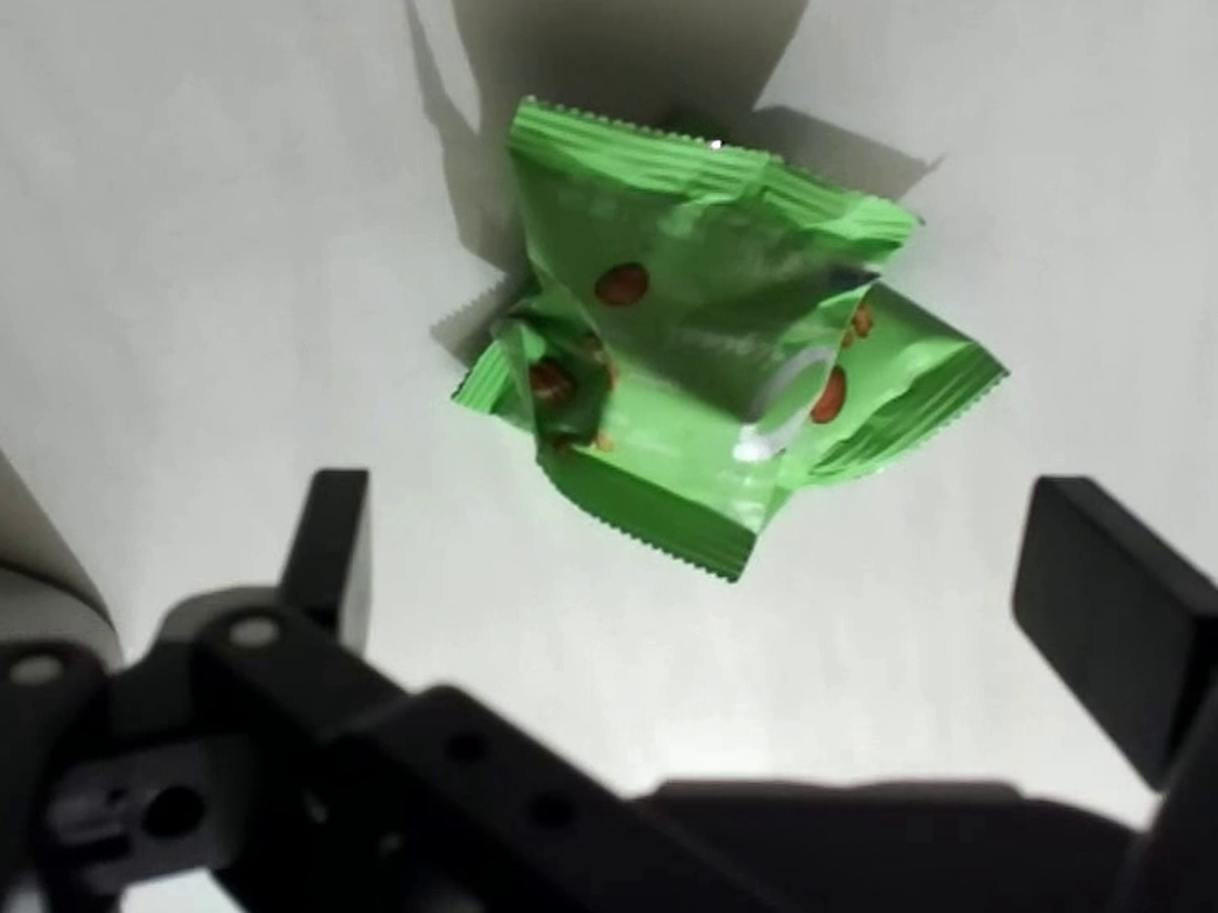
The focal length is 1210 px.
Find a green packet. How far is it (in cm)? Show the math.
Location: (696, 383)
Edge pixels: (640, 540), (790, 166)
Size in pixels = √((790 − 640)² + (540 − 166)²) = 403 px
True size ≈ 9.1 cm
Depth = focal length × true size ÷ size in pixels = 1210 × 9.1 ÷ 403 = 27.3 cm
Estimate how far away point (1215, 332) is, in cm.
32.6
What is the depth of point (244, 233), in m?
0.275
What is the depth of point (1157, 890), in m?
0.074
